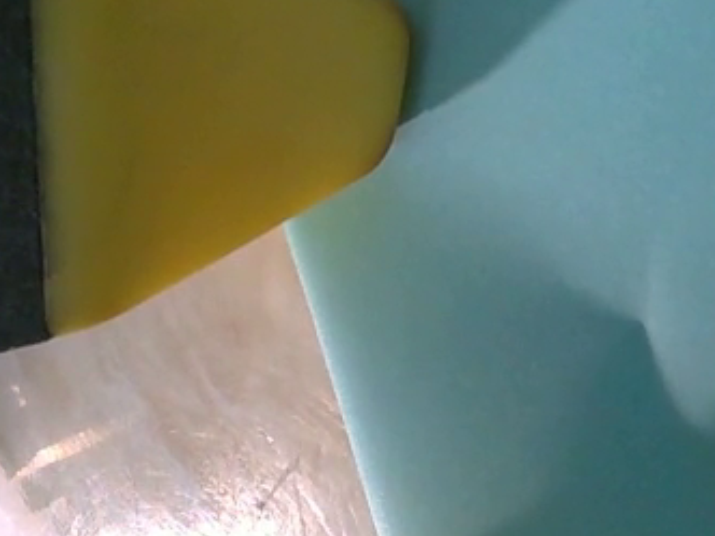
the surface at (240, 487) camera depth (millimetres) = 125
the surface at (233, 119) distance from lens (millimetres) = 69
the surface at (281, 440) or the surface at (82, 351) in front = surface at (281, 440)
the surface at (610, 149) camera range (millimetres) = 74
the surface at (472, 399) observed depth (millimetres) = 90
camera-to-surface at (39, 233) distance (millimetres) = 65
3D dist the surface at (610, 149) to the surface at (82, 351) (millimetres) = 111
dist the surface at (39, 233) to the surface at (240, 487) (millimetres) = 70
